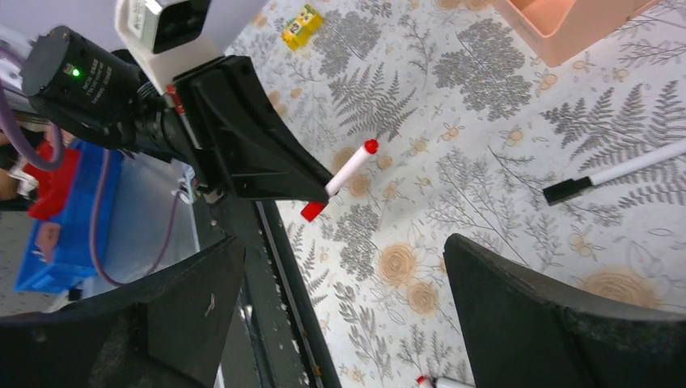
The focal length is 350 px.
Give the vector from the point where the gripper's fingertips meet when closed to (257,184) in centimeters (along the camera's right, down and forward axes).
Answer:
(-7.0, -2.9, 13.2)

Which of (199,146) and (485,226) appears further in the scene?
(485,226)

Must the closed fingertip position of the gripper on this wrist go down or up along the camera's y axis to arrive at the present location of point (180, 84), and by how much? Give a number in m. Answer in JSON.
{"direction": "up", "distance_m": 0.092}

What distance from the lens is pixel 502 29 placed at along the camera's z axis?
0.363 meters

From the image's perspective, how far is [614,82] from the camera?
28.6 centimetres

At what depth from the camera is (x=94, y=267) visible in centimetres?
71.5

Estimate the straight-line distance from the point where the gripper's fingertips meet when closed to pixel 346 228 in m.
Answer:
0.246

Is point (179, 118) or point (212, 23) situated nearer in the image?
point (179, 118)

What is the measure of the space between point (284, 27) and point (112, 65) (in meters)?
0.426

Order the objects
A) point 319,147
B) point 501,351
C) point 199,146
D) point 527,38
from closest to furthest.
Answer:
point 501,351, point 199,146, point 527,38, point 319,147

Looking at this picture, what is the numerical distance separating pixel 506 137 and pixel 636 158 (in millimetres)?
97

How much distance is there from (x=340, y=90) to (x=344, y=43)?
83 mm

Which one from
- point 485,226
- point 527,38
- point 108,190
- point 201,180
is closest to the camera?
point 201,180

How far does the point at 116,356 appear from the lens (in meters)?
0.066

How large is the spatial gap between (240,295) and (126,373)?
40.8cm

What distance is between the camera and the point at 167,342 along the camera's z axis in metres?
0.084

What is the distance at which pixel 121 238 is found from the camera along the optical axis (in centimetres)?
72.1

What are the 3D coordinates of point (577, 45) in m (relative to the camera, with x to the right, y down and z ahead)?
(0.202, -0.133, 0.302)

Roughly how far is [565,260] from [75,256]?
2.752 feet

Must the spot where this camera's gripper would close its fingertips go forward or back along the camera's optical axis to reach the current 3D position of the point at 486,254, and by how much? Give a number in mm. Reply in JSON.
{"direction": "back", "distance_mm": 36}

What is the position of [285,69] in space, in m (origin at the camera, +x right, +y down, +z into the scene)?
(-0.101, -0.212, 0.576)

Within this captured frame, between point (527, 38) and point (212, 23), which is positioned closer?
point (527, 38)

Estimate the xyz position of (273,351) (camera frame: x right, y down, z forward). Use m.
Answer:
(-0.082, 0.174, 0.396)

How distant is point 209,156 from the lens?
0.872ft

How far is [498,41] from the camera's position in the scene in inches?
14.21

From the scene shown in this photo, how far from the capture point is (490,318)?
0.330 feet

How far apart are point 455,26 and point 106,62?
0.350 metres
